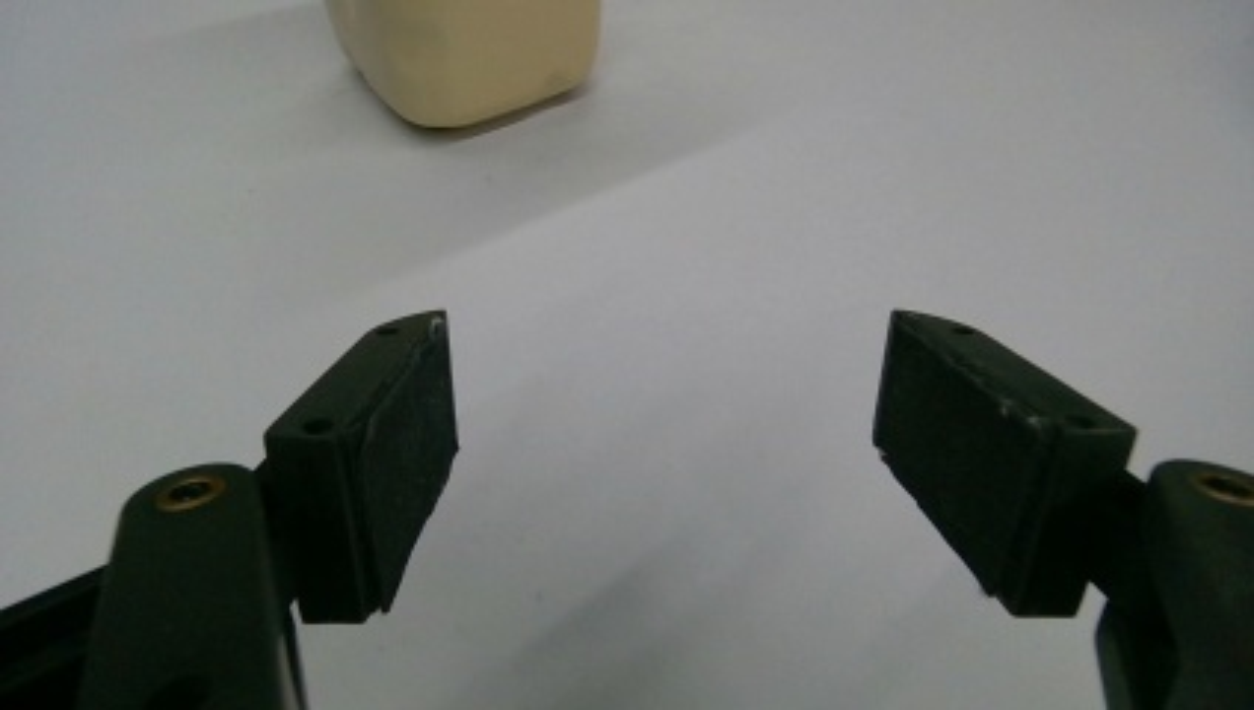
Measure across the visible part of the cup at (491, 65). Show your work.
True size ≈ 8.7 cm
Edges: (353, 65), (592, 65)
Apparent size = 592 − 353 = 239 px
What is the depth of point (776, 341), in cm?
18.6
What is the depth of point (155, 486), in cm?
7.1
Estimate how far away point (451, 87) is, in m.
0.214
